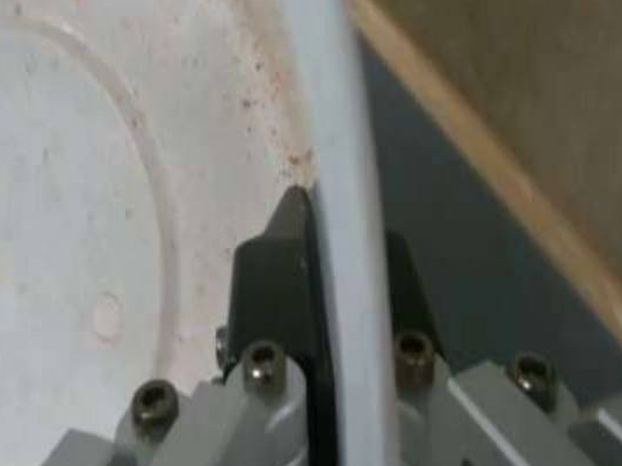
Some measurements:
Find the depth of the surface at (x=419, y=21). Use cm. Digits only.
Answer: 95.2
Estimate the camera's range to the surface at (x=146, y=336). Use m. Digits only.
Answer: 0.174
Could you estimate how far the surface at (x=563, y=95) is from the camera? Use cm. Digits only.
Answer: 87.9
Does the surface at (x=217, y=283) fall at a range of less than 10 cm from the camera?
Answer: no
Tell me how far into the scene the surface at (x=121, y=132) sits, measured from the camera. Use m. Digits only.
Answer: 0.172
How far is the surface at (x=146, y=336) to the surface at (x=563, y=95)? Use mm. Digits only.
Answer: 847
